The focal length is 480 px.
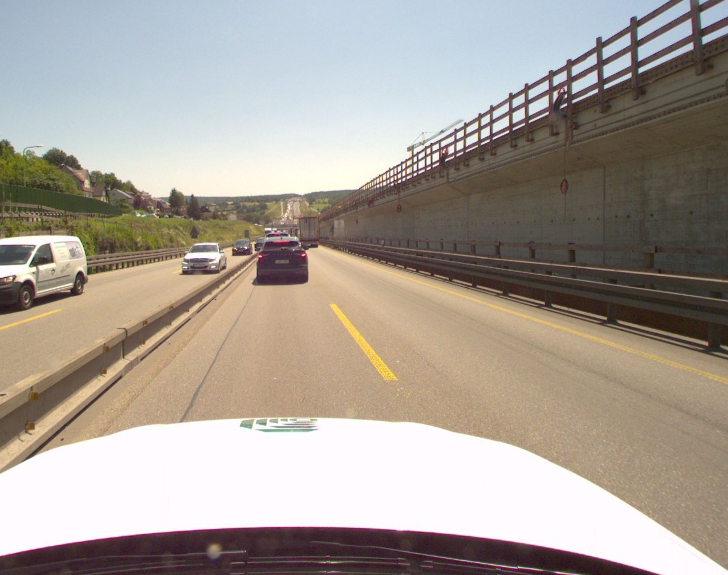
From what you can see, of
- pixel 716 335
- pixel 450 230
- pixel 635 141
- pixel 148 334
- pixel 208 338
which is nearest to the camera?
pixel 148 334

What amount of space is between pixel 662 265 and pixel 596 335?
6274 mm

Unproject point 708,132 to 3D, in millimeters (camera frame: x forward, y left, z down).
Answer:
(11129, -6894, -3235)

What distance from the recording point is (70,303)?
11254 mm

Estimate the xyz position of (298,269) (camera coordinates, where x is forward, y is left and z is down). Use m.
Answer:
(15.65, 2.27, -0.61)

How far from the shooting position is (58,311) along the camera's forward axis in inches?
392

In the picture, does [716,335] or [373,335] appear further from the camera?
[716,335]

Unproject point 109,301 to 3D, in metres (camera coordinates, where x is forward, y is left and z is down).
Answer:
(11.74, 6.80, 0.40)

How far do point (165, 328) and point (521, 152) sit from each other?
1372 centimetres

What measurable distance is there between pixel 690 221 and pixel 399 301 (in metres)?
6.65

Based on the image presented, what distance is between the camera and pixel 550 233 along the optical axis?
17.6 metres

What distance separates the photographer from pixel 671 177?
12582 millimetres

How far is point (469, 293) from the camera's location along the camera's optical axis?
1336 centimetres

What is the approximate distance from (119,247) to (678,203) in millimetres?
29612

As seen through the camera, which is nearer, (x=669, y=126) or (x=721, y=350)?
(x=721, y=350)

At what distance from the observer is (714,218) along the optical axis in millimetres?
11603

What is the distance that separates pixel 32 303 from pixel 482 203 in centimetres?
1868

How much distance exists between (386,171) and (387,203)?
2519 millimetres

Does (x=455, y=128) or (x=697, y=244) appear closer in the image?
(x=697, y=244)

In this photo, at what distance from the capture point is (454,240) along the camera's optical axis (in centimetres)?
2262

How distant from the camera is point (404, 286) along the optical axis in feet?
47.6

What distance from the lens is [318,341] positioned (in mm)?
7068

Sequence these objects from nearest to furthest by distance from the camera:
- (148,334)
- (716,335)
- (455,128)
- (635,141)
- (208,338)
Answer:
(148,334), (208,338), (716,335), (635,141), (455,128)
